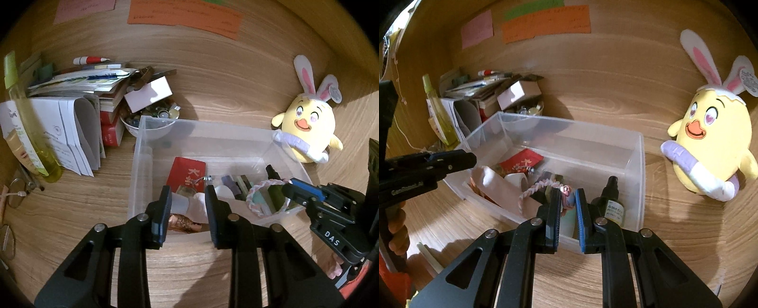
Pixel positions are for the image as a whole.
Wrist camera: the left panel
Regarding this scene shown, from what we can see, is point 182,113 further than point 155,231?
Yes

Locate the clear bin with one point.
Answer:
(140, 151)

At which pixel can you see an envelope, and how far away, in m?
[187, 172], 0.229 m

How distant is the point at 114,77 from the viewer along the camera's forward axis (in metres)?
0.149

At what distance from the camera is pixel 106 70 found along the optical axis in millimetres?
149

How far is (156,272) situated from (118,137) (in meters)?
0.216

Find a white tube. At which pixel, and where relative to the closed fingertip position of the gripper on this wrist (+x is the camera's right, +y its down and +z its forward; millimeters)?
(190, 205), offset (1, 16, 4)

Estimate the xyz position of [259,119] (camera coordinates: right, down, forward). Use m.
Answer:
(0.198, -0.095, 0.370)

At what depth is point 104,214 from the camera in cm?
16.2

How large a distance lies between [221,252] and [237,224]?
0.420ft

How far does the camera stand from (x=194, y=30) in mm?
197

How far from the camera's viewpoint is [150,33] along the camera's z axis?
0.189m

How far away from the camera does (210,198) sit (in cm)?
10.1

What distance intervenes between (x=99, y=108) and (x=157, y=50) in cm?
15.2

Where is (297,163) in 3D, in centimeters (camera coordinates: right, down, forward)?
(18.8, 1.8, 20.3)

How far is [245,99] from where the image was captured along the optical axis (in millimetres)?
321

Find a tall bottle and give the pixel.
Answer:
(28, 123)

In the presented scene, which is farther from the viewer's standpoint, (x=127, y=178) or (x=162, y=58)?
(x=162, y=58)

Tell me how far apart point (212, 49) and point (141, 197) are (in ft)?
0.915

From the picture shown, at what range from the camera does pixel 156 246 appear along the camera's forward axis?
0.212 feet

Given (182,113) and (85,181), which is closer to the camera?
(85,181)
